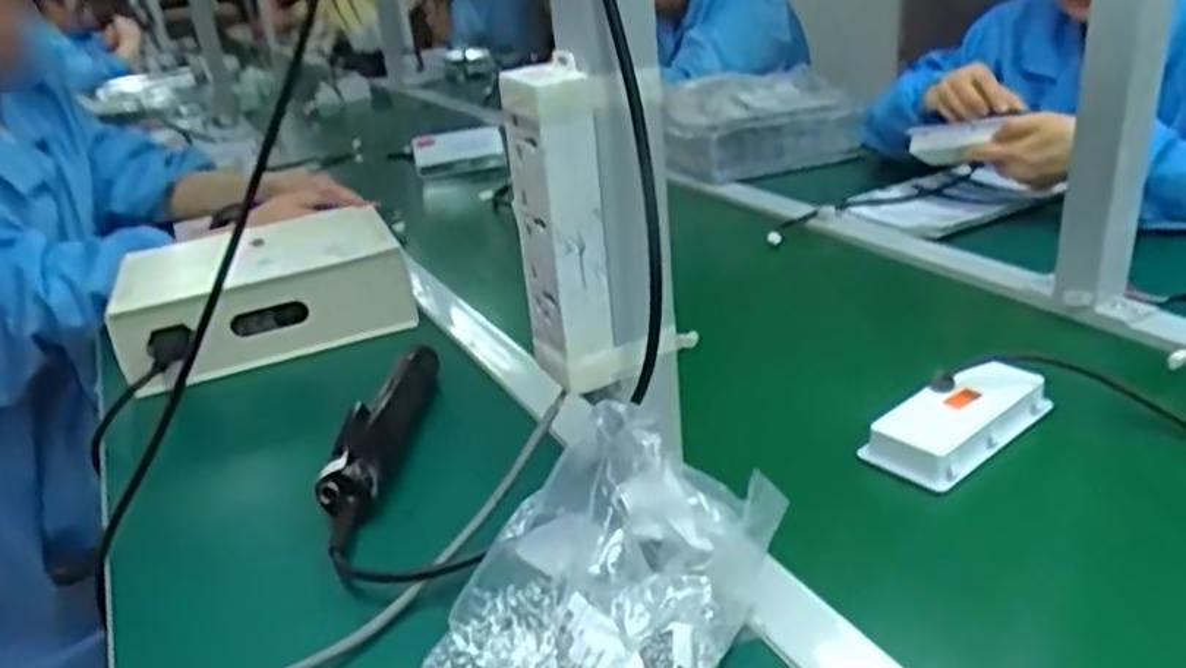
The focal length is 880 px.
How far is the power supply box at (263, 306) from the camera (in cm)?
87.5
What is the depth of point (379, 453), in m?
0.609
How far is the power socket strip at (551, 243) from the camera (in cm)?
48.9
